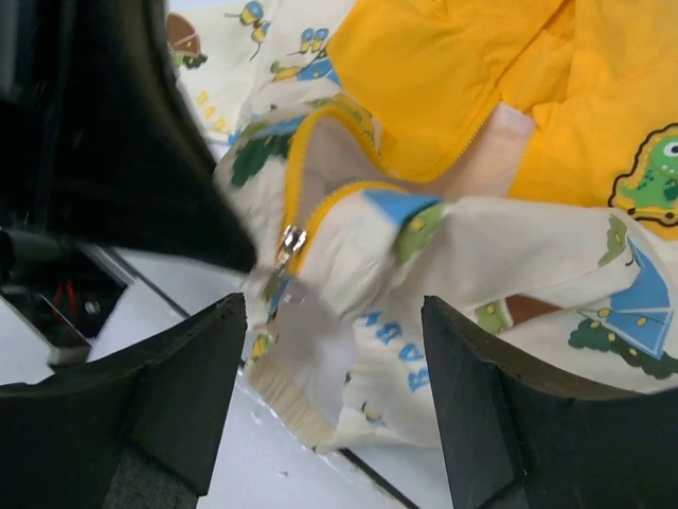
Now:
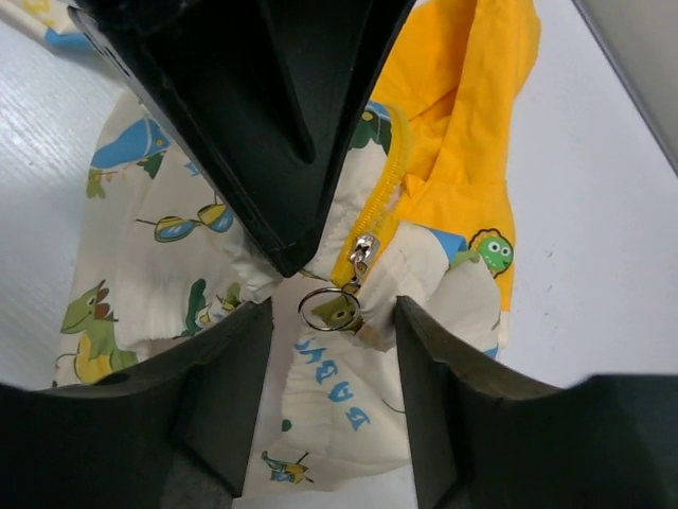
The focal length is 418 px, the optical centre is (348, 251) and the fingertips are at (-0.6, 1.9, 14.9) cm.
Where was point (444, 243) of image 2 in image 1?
[391, 209]
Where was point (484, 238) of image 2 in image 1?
[657, 142]
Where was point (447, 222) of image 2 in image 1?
[590, 143]
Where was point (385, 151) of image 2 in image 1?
[285, 157]
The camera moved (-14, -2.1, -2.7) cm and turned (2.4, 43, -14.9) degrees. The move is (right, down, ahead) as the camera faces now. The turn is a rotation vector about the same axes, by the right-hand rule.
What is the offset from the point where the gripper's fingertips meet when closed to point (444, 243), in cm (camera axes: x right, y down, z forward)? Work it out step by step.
Match in image 1: (391, 209)
Lens distortion: small
Without the rotation = (391, 209) rotated by (-2.4, -43, 14.9) degrees = (48, 186)
Shift in x = 48 - 444 = -396 px
Pixels from centre = 48 - 348 = -300 px
Depth = (focal length * move right - pixels from centre * move ahead) / shift = (418 * (-14) - (-300) * (-2.7)) / (-396) = (-5852 - 810) / (-396) = -6662 / (-396) = 16.8 cm
Right of the camera = (x - centre x) * depth / focal length = (444 - 348) * 16.8 / 418 = 3.9 cm
Down from the camera = (y - centre y) * depth / focal length = (243 - 251) * 16.8 / 418 = -0.3 cm
From the fingertips = (right, down, depth) - fingertips = (3.9, -0.3, 16.8) - (-0.6, 1.9, 14.9) = (4.5, -2.2, 1.9) cm
Between the fingers? no
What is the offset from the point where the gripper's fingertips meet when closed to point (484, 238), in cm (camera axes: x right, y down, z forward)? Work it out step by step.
Match in image 1: (657, 142)
Lens distortion: small
Without the rotation = (657, 142) rotated by (-2.4, -43, 14.9) degrees = (314, 210)
Shift in x = 314 - 484 = -170 px
Pixels from centre = 314 - 348 = -34 px
Depth = (focal length * move right - pixels from centre * move ahead) / shift = (418 * (-14) - (-34) * (-2.7)) / (-170) = (-5852 - 91.8) / (-170) = -5943.8 / (-170) = 35.0 cm
Right of the camera = (x - centre x) * depth / focal length = (484 - 348) * 35.0 / 418 = 11.4 cm
Down from the camera = (y - centre y) * depth / focal length = (238 - 251) * 35.0 / 418 = -1.1 cm
From the fingertips = (right, down, depth) - fingertips = (11.4, -1.1, 35.0) - (-0.6, 1.9, 14.9) = (12.0, -3.0, 20.1) cm
Between the fingers? no
